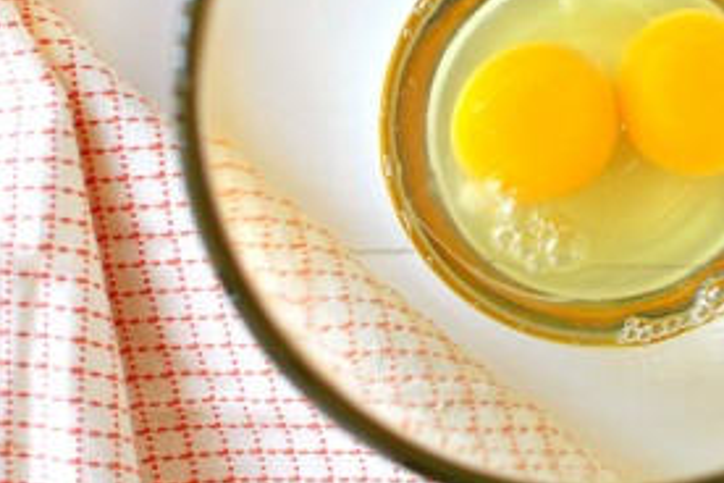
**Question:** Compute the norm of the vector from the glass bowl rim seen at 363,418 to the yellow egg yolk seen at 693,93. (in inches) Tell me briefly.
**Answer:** That's roughly 4.5 inches.

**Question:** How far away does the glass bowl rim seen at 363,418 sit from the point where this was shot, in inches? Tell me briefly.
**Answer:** 20.5 inches, roughly.

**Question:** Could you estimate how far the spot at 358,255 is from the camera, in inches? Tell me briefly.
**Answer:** It's about 22.7 inches away.

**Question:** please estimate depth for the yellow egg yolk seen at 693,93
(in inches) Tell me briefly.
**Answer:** 22.7 inches or so.

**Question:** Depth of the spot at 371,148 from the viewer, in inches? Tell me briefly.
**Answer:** Roughly 22.8 inches from the viewpoint.

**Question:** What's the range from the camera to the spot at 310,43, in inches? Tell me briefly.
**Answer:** About 22.1 inches.

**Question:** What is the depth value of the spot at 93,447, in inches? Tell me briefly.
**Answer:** Approximately 22.2 inches.

